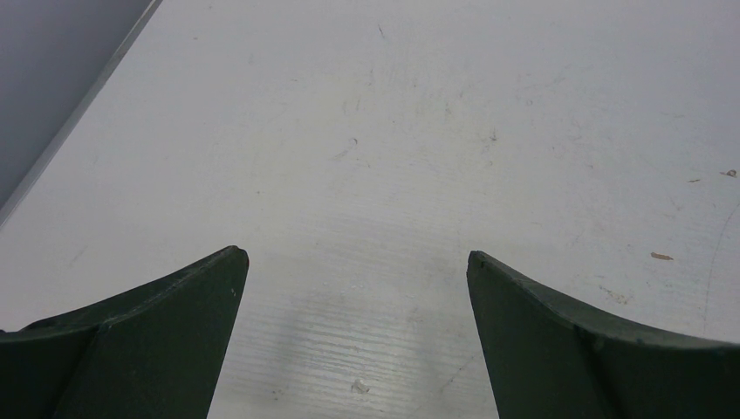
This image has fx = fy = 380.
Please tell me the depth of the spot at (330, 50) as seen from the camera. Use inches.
11.9 inches
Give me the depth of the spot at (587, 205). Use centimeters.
24.1 centimeters
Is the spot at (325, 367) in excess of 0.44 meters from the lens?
no
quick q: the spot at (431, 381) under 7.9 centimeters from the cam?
no
